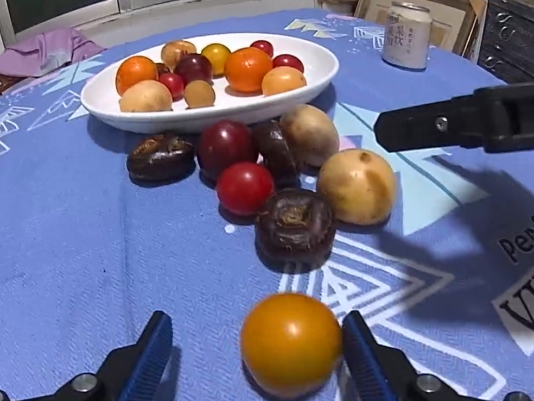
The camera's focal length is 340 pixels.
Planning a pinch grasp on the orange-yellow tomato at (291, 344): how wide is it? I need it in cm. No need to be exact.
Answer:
I'd put it at 4 centimetres.
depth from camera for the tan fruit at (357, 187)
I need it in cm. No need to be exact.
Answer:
Estimated at 16 centimetres.
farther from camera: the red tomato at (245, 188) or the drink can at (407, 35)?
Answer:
The drink can is further.
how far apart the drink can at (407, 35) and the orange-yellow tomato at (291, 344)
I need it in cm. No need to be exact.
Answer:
That's roughly 41 centimetres.
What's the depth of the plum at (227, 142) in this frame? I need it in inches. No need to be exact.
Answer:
The camera is 8 inches from the plum at (227, 142).
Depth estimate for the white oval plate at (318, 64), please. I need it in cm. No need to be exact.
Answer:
Roughly 31 centimetres.
